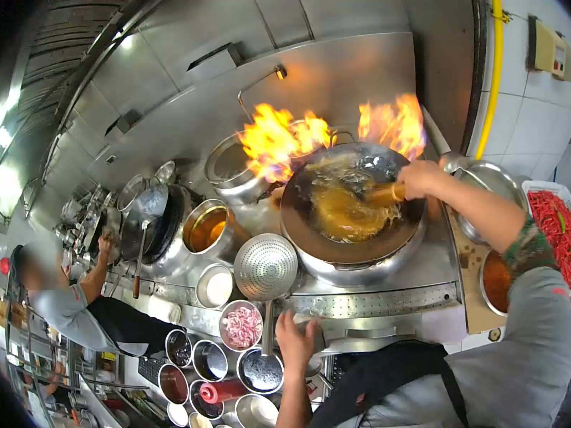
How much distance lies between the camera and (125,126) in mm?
1169

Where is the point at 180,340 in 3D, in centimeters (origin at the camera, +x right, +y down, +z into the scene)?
(-41.4, 48.0, 67.0)

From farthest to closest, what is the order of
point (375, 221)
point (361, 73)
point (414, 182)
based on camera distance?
point (361, 73) > point (375, 221) > point (414, 182)

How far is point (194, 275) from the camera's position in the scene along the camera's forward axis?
982 millimetres

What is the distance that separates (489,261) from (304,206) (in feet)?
2.037

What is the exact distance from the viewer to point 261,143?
2.624 feet

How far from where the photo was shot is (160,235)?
3.154 ft

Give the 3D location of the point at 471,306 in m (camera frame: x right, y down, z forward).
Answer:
(0.543, 0.275, 0.429)

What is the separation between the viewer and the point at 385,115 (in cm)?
67.0

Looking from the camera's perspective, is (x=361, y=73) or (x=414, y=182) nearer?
(x=414, y=182)

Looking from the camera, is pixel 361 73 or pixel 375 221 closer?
pixel 375 221

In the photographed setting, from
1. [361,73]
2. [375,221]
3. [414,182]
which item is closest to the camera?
[414,182]

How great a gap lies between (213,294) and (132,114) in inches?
52.34

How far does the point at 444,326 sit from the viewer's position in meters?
0.425

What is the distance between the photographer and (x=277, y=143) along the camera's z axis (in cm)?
77.1

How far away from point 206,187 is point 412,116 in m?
1.147

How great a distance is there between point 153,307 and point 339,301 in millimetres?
795

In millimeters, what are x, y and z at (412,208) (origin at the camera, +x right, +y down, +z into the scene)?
(364, -16, 560)

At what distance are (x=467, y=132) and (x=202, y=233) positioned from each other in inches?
42.69

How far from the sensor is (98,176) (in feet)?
6.461

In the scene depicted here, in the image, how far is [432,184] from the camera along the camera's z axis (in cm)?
33.8

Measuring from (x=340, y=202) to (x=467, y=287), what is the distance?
51.3cm
